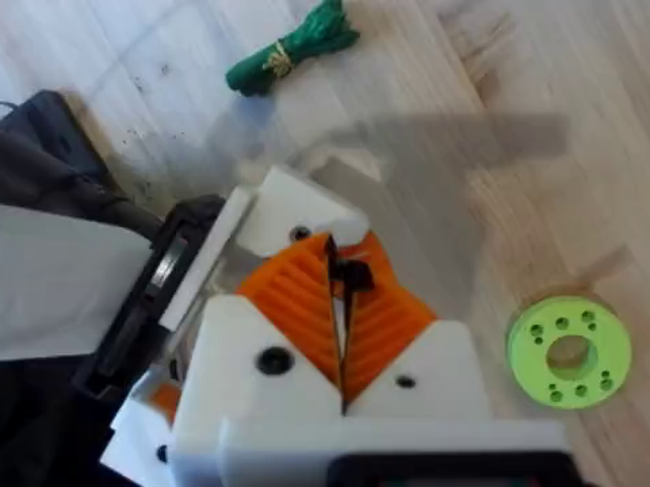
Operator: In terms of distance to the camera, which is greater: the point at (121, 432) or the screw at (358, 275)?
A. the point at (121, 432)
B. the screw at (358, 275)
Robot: A
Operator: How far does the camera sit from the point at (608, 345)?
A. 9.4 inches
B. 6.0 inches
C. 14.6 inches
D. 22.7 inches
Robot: C
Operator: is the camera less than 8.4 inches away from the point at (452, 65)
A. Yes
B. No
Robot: B
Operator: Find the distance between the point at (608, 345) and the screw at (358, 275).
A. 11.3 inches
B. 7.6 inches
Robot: A
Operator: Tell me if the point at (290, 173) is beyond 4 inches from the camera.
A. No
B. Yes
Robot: B
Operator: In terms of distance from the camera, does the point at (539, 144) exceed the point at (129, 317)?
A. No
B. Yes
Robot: B
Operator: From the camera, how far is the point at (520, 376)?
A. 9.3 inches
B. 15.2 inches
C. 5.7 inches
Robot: B
